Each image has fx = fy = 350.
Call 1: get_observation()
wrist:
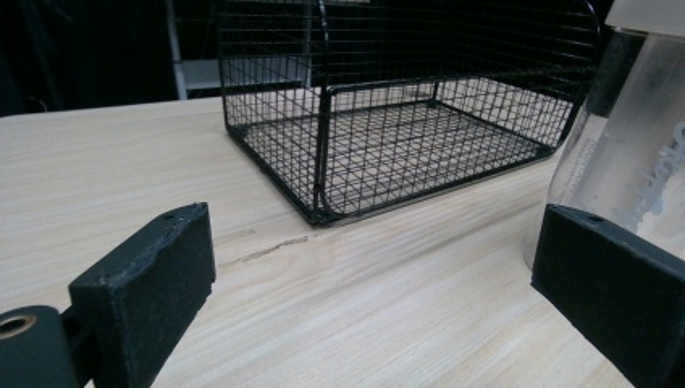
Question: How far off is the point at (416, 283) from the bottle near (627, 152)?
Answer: 0.13 meters.

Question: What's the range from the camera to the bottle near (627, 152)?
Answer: 0.17 meters.

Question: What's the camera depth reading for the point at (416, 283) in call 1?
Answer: 0.22 meters.

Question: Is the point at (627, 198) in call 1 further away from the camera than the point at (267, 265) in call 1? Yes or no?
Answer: No.

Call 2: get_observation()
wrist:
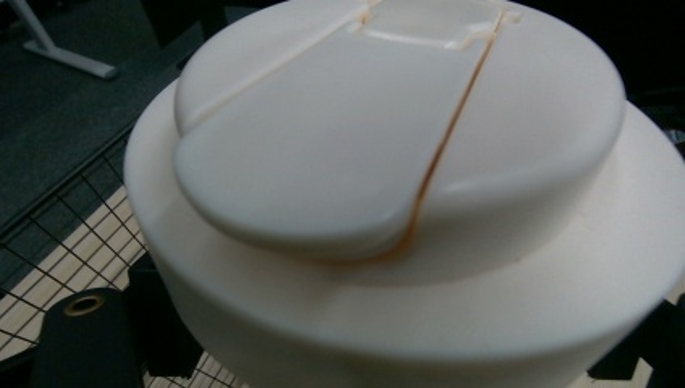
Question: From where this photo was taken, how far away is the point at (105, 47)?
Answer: 1.61 meters.

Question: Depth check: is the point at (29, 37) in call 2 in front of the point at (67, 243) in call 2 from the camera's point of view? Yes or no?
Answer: No.

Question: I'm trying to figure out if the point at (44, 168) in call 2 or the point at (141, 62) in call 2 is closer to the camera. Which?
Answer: The point at (44, 168) in call 2.

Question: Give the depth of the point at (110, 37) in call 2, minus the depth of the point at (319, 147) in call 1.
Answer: 1.45 meters.

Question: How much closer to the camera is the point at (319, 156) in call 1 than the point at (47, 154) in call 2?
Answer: 0.99 meters.

